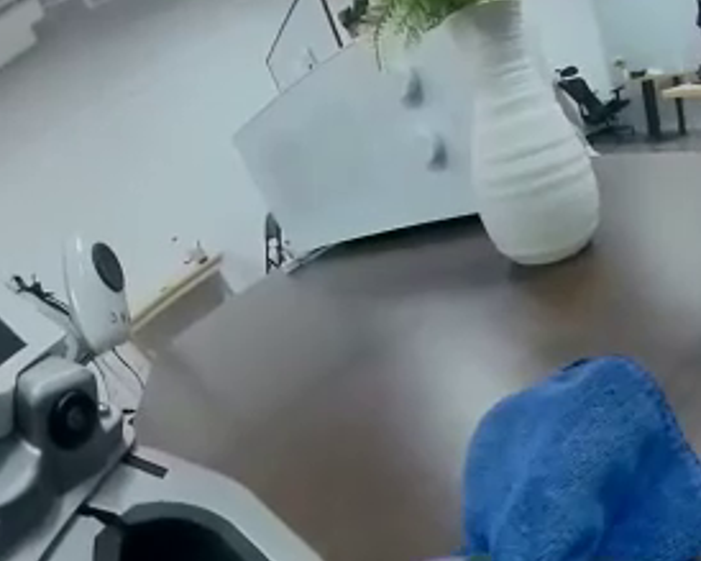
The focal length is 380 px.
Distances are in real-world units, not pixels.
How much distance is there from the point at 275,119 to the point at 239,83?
3.225 metres

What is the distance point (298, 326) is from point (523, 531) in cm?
40.9

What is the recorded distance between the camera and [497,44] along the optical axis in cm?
25.7

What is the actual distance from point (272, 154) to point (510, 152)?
50.3 cm

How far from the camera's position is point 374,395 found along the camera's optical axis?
0.257 m

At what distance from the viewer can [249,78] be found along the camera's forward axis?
11.325ft

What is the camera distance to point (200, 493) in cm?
13.6

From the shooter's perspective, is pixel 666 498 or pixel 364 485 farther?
pixel 364 485

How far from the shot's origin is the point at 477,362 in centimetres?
22.7

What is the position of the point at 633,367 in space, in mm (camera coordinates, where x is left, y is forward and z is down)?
(-84, 94, 25)

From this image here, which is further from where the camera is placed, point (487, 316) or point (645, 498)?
point (487, 316)

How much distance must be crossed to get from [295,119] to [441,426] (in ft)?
1.772

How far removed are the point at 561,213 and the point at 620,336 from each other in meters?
0.128

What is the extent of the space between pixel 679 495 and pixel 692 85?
2.446 meters

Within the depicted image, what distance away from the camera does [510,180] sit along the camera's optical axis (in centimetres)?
27.8

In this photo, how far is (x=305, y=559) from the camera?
4.70 inches

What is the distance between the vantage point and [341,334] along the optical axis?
0.383 meters

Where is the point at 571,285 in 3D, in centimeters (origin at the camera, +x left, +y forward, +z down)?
(-15.4, 24.7, -0.2)

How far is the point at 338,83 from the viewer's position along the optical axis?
51.9 cm

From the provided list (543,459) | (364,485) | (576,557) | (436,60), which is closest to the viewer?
(576,557)

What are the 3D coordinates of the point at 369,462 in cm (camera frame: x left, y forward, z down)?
(-0.5, 20.3, 9.7)

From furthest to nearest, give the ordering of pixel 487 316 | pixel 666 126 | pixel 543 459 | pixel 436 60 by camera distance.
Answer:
pixel 666 126
pixel 436 60
pixel 487 316
pixel 543 459

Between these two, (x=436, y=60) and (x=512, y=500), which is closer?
(x=512, y=500)
